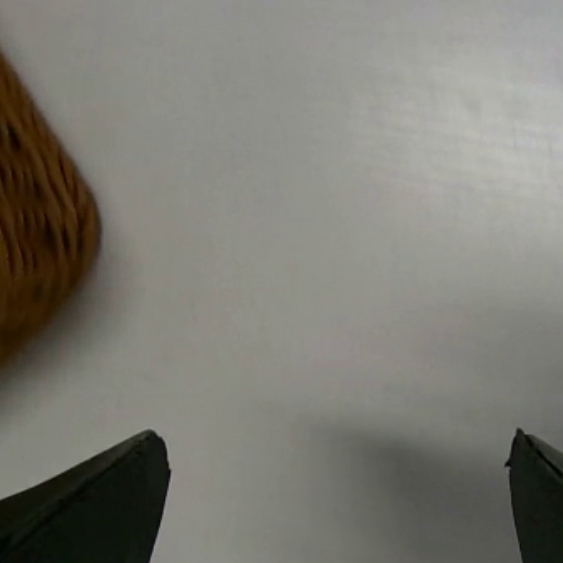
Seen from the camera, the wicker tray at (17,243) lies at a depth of twenty-three centimetres.
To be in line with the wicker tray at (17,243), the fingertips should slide twelve centimetres to the left.
